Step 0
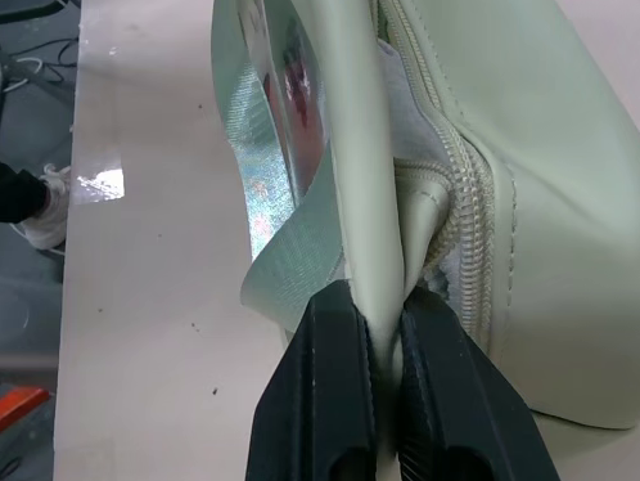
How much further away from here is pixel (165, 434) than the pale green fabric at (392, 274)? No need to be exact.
138 millimeters
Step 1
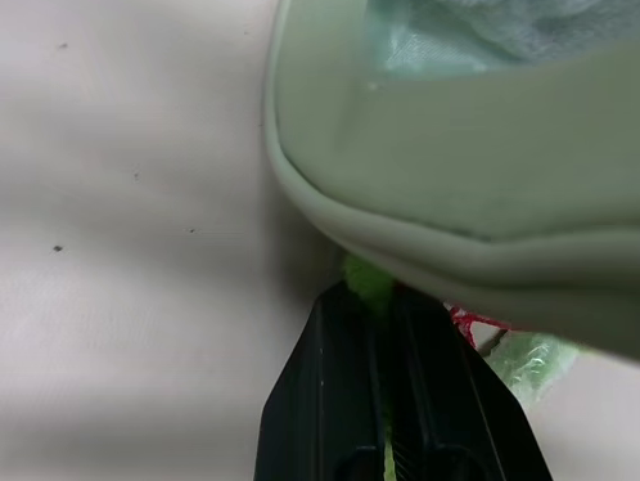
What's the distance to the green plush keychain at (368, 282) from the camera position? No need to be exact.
78 millimeters
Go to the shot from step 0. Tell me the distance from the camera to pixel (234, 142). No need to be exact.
229 millimeters
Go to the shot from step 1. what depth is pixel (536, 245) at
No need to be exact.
60 millimeters
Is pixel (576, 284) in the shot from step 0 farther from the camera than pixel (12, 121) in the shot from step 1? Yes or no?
yes
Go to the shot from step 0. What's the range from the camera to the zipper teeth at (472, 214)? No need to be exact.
89 millimeters
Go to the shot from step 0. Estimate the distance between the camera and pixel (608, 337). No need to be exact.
103 millimeters
